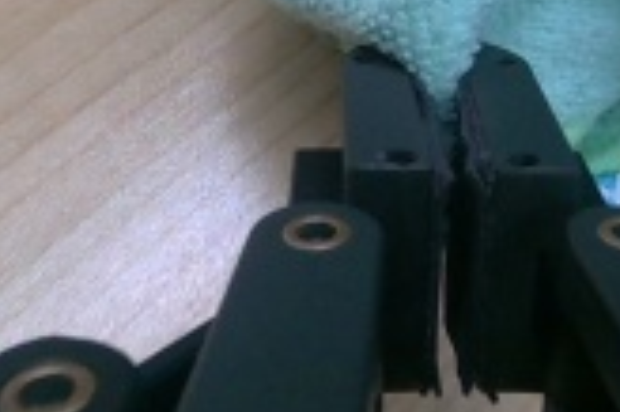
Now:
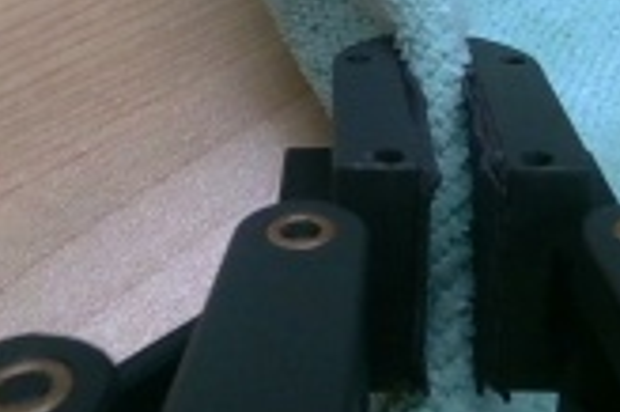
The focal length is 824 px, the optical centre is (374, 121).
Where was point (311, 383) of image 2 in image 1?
on the gripper
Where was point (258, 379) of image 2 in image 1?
on the gripper
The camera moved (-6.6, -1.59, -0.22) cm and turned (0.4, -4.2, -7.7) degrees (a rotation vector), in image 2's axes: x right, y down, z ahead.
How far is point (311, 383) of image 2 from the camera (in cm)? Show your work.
Same point in image 1: it moves with the camera, so can't triangulate
Depth by eye ≈ 5.8 cm
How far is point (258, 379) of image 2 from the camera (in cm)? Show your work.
Same point in image 1: it moves with the camera, so can't triangulate
Depth by eye ≈ 5.9 cm
